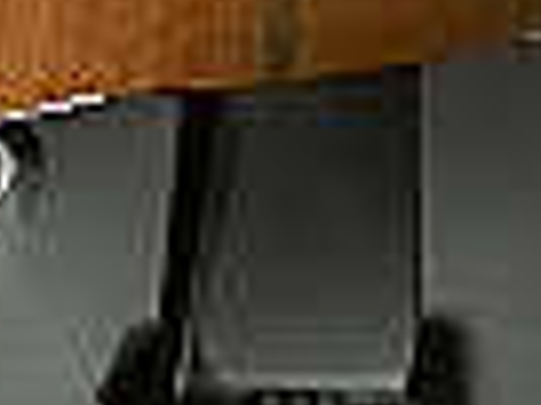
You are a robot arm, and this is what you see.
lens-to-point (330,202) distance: 511mm.
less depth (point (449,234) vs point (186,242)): Point (449,234).
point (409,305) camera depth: 446mm.
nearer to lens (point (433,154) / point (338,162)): Point (433,154).
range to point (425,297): 434mm.
